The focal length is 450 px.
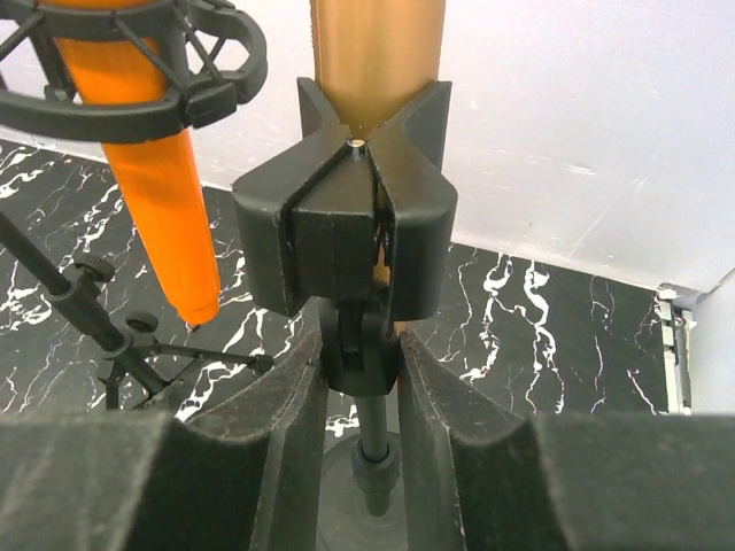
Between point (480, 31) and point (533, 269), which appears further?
point (533, 269)

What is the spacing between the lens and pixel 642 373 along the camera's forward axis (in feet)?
1.29

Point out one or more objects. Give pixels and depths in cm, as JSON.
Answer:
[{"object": "orange microphone", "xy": [160, 194], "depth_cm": 18.8}, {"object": "gold-bronze microphone", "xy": [380, 46], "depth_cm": 9.9}]

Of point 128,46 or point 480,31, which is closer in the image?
point 128,46

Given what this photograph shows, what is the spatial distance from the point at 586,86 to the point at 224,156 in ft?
1.17

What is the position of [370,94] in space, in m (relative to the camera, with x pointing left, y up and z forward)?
(-0.001, 0.044, 0.106)

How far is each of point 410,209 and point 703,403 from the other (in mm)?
436

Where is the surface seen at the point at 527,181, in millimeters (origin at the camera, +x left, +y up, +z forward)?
(-144, 88, 405)

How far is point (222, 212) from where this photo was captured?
0.50 meters

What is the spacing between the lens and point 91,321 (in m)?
0.26

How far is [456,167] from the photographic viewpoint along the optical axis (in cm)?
41.6

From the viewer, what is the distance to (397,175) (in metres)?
0.08

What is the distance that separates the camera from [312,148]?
87 millimetres

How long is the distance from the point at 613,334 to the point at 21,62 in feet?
2.17

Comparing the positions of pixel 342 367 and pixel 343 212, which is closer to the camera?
pixel 343 212

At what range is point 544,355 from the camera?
0.41m

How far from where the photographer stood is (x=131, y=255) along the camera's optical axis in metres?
0.47

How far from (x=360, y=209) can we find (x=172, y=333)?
0.39 meters
